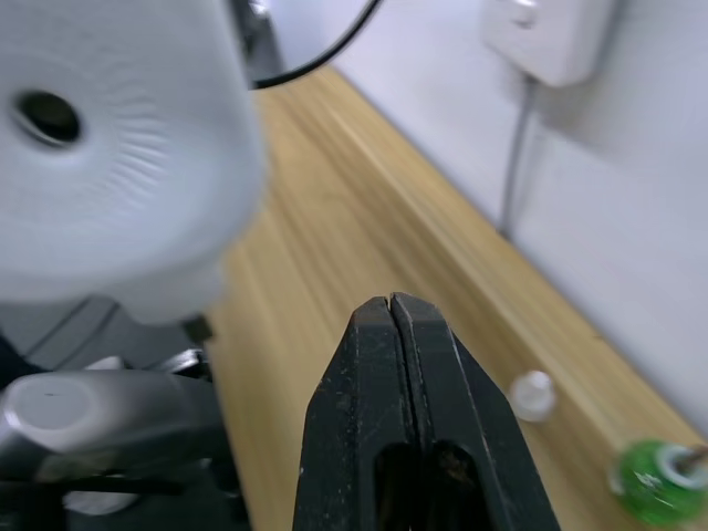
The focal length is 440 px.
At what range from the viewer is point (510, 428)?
0.207 feet

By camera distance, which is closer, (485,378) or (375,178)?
(485,378)

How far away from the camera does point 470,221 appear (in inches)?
17.60

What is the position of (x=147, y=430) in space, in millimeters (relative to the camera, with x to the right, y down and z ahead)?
(-197, 158, 410)

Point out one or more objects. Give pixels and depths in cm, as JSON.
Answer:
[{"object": "capless green liquid bottle", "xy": [658, 481], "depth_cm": 25.1}, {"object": "small white cap", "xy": [533, 396], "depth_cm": 31.9}]

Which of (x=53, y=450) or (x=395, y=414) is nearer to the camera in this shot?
(x=395, y=414)

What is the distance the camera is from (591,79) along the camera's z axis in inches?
11.52

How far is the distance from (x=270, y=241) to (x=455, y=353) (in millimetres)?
402

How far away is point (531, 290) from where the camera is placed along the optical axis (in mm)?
389

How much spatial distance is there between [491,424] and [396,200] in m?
0.43

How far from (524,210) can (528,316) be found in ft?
0.40

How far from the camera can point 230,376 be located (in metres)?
0.37

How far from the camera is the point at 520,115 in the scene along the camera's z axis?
1.229ft

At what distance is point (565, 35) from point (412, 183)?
0.795 ft

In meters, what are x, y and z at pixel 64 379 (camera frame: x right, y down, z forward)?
(-0.260, 0.103, 0.385)

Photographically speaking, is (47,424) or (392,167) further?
(392,167)

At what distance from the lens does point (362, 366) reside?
0.07 m

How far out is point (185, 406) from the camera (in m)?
0.46
